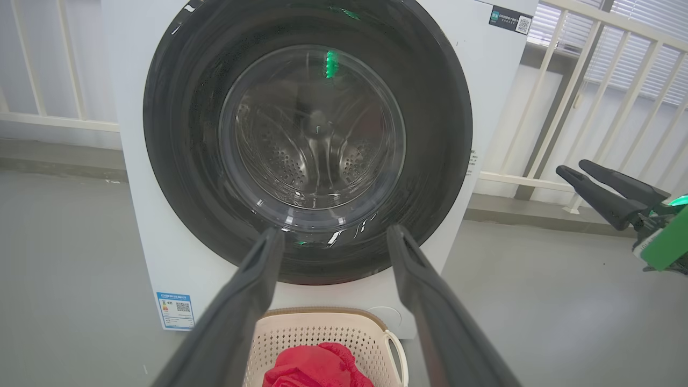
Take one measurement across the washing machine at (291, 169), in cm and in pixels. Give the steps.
Real span ≈ 60.6 cm
Endpoints: (127, 169), (479, 169)
Span in the image = 479 − 127 = 352 px
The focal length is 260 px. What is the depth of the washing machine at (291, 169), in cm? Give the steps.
Depth = focal length × real span ÷ span in the image = 260 × 60.6 ÷ 352 = 44.8 cm
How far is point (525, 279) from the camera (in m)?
1.032
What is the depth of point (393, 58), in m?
0.359
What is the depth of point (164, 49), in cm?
33.3
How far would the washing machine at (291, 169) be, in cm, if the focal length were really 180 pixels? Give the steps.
Depth = focal length × real span ÷ span in the image = 180 × 60.6 ÷ 352 = 31.0 cm
